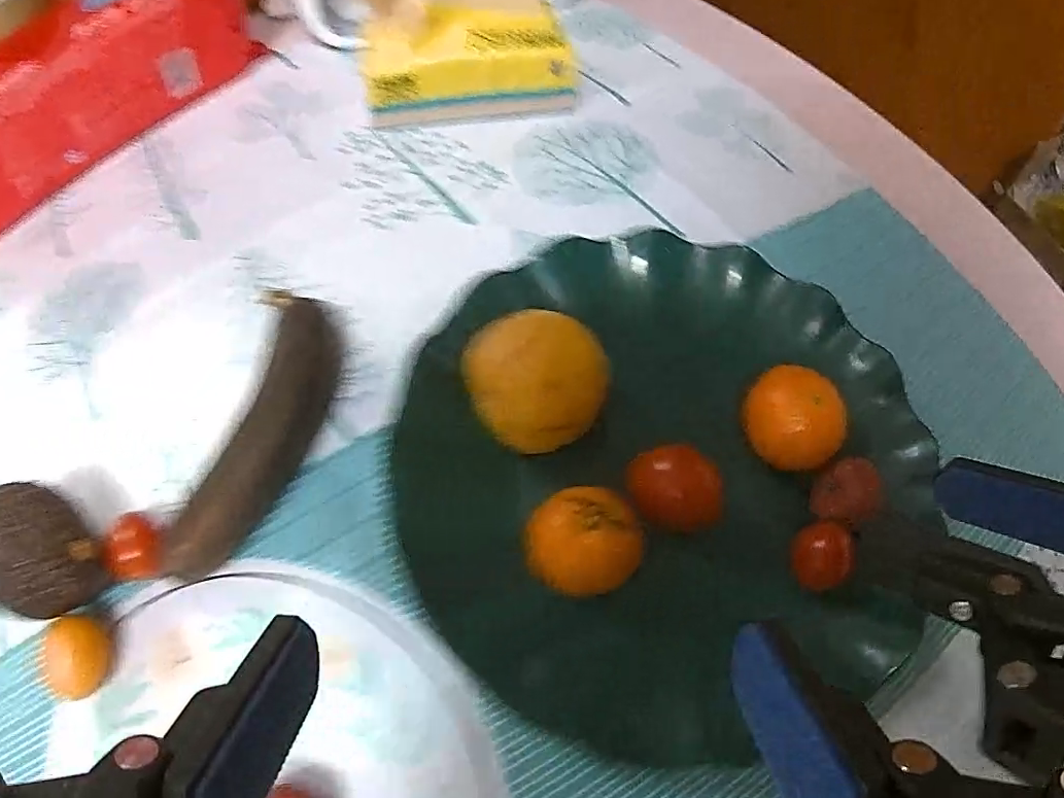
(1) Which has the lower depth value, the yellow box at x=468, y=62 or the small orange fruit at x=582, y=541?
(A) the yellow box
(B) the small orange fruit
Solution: (B)
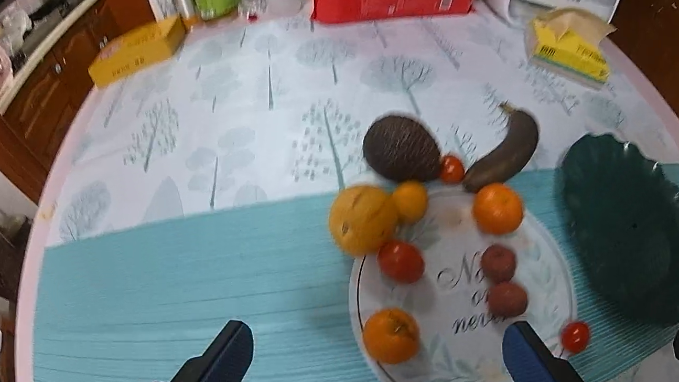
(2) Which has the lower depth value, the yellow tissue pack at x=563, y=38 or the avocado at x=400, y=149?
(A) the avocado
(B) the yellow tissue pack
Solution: (A)
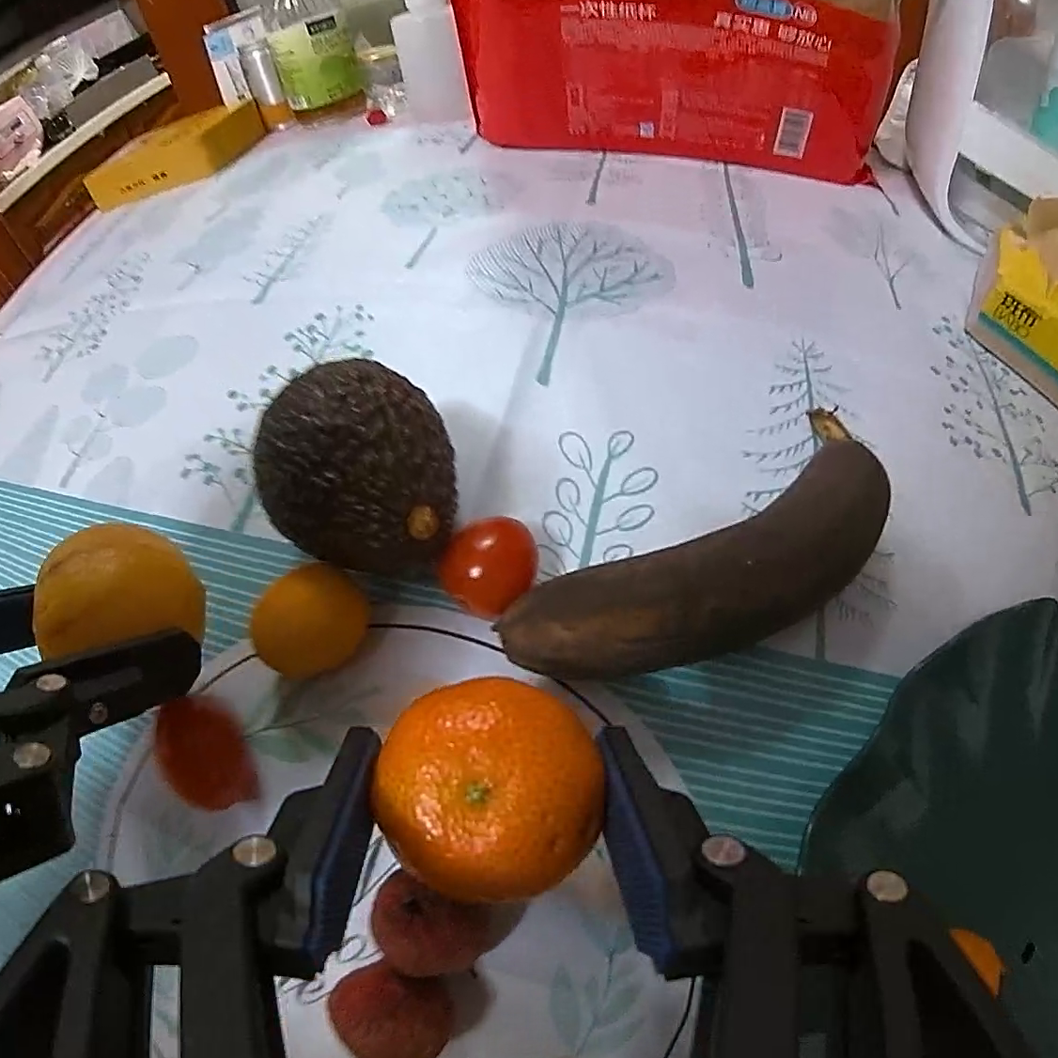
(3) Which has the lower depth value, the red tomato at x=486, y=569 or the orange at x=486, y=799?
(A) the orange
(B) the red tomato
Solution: (A)
